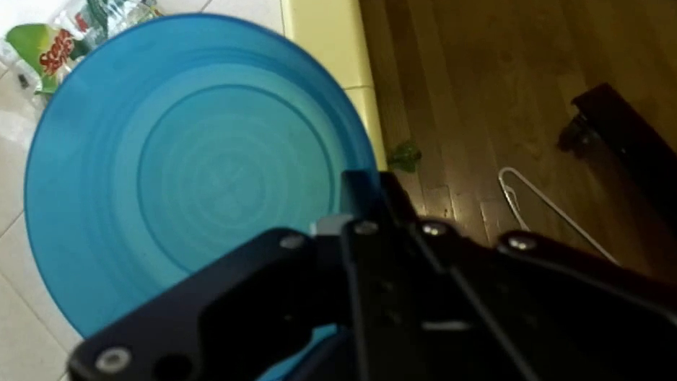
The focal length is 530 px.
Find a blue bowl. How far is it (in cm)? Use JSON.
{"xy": [199, 136], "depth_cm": 18.0}
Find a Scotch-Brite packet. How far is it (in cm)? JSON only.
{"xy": [112, 3], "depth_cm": 41.6}
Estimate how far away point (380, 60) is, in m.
1.360
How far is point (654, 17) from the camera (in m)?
1.226
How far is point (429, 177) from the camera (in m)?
1.226
